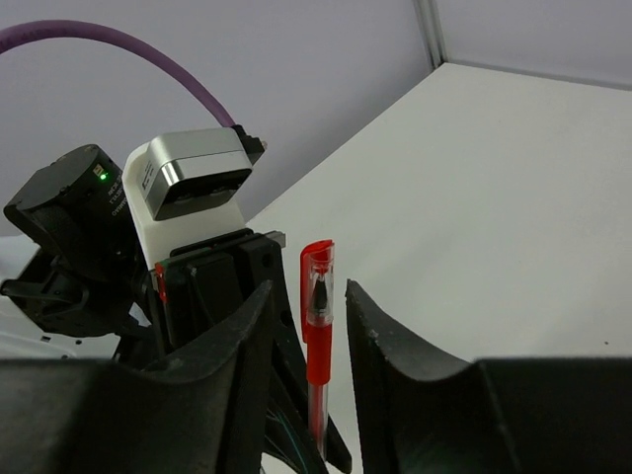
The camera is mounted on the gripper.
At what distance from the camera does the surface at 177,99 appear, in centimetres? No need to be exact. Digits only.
62
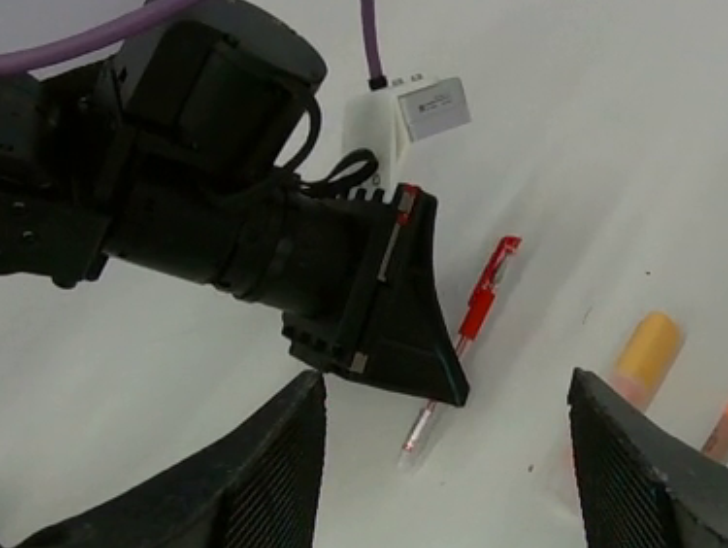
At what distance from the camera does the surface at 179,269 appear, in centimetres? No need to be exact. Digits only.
34
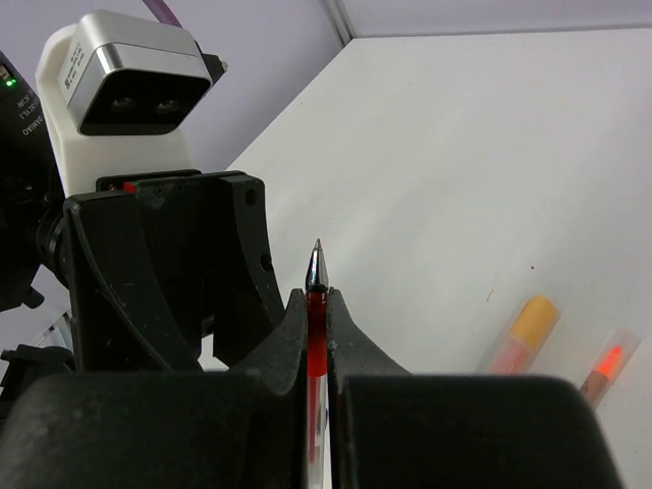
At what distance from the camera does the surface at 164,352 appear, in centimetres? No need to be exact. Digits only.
14
